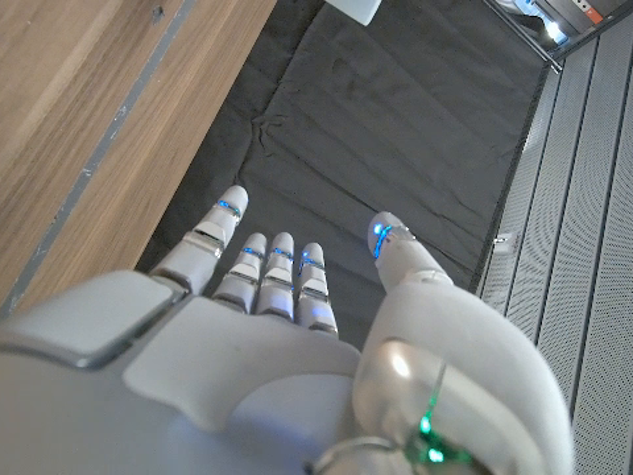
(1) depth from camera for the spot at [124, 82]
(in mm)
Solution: 271
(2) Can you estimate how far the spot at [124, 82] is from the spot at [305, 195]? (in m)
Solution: 0.476
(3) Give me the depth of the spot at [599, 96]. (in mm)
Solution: 1617
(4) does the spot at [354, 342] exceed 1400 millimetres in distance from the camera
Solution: no
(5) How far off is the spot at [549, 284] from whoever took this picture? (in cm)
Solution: 143.7
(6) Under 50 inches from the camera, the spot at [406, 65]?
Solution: yes
